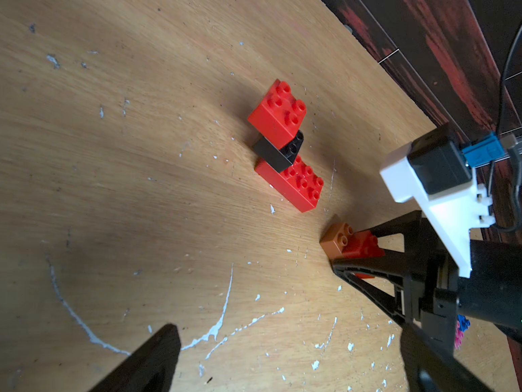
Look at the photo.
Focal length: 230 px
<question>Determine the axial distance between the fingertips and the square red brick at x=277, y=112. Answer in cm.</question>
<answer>10.5 cm</answer>
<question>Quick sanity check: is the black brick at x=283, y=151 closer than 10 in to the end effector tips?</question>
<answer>yes</answer>
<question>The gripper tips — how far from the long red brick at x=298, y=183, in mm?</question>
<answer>131 mm</answer>
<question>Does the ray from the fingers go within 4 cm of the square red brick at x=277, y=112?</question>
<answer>no</answer>
